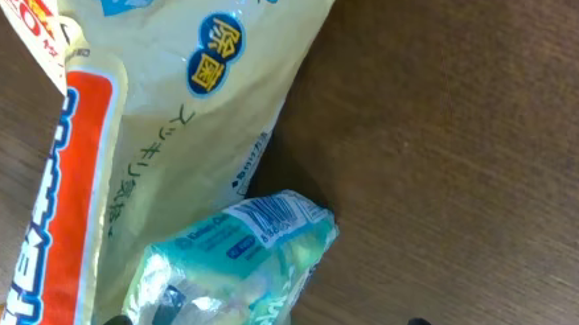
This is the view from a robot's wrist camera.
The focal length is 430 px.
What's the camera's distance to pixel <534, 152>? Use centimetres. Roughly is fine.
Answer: Close to 13 centimetres.
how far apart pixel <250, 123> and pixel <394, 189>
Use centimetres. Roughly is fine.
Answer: approx 5 centimetres
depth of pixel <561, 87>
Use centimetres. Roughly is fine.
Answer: I'd estimate 13 centimetres.
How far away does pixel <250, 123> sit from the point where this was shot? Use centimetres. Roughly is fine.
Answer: About 13 centimetres from the camera.
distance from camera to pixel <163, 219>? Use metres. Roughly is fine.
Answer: That's 0.13 metres.
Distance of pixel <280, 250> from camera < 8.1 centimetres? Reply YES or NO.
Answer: NO
